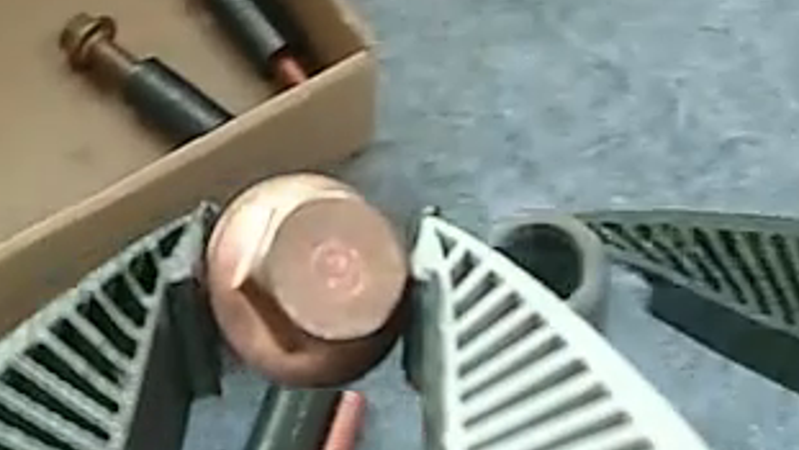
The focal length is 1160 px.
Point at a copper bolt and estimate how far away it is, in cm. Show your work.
Position in the image: (301, 263)
Endpoints: (307, 176), (307, 384)
Span in the image = 384 - 176 = 208 px
Real span ≈ 2.1 cm
Distance from the camera = focal length · real span / span in the image = 1160 · 2.1 / 208 = 11.7 cm
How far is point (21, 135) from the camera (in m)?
0.365
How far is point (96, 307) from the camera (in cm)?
11.4
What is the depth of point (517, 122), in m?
0.362
